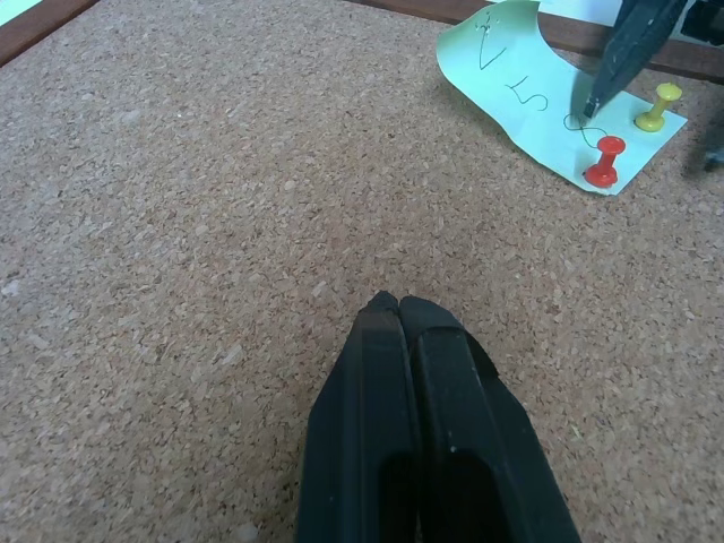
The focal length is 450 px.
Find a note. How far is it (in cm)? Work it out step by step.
Pixel: (496, 57)
Edges: (462, 22), (643, 165)
Apparent size = sqrt((643 - 462)**2 + (165 - 22)**2) = 231 px
Actual size ~ 7.1 cm
Distance = focal length * actual size / apparent size = 450 * 7.1 / 231 = 13.8 cm
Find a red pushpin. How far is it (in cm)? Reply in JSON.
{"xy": [602, 175], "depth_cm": 12.5}
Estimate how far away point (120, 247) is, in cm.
11.7
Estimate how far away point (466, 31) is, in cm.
14.0
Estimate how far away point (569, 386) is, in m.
0.096
